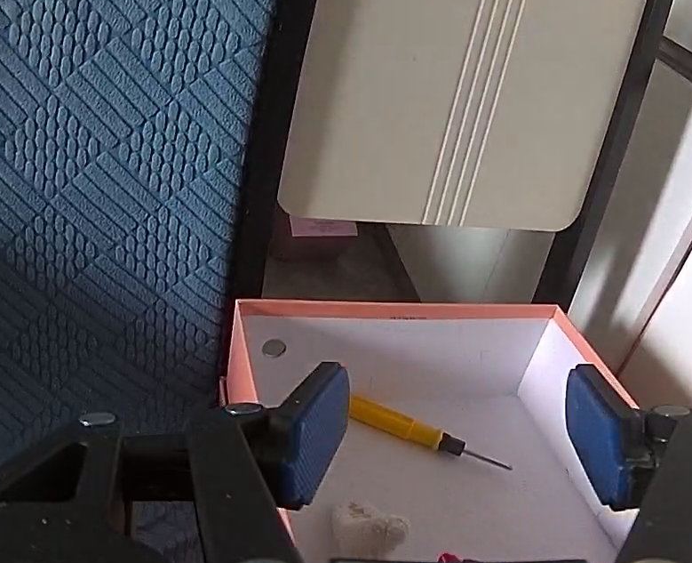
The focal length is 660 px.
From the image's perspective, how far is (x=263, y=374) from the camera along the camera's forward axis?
568 mm

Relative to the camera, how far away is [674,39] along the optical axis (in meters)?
0.669

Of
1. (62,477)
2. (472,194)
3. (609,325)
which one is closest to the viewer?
(62,477)

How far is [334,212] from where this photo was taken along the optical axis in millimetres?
536

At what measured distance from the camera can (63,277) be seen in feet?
1.626

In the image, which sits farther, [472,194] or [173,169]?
[472,194]

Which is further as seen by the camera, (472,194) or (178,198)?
(472,194)

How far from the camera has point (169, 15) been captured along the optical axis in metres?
0.424

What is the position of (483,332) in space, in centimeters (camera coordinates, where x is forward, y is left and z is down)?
(60.8, -12.7, 4.8)

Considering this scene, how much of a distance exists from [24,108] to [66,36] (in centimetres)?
6.0

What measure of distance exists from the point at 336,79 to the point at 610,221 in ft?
1.387

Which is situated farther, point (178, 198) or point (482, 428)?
point (482, 428)

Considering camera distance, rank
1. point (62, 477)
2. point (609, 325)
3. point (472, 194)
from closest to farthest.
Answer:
point (62, 477), point (472, 194), point (609, 325)

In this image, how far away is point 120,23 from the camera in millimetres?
419

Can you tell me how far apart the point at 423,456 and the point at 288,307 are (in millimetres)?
182

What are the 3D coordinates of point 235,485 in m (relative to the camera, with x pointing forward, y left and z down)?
(0.084, 0.015, 0.027)

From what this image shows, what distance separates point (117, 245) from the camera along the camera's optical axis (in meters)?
0.497

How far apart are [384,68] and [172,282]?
0.237m

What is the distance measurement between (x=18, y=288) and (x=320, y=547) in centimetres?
30.6

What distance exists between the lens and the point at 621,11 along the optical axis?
516 millimetres

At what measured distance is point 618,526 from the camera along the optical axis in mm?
532

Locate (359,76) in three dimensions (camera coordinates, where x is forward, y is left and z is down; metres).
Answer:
(0.486, -0.008, -0.154)
